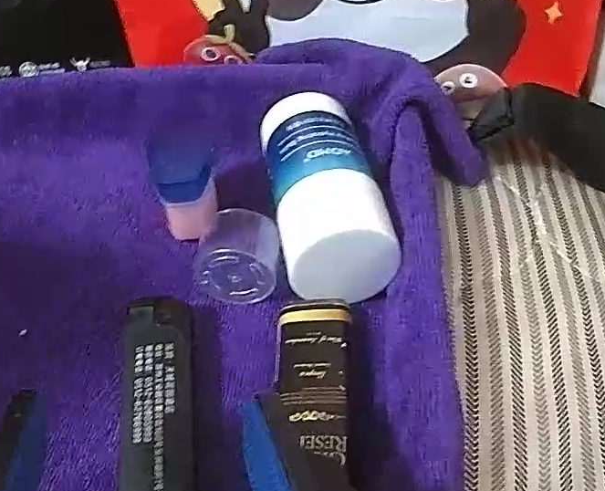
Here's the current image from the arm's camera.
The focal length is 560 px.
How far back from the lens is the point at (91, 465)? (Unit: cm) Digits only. 14.4
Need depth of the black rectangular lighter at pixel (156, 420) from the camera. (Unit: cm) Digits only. 14.4
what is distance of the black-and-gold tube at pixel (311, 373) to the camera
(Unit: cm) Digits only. 15.5
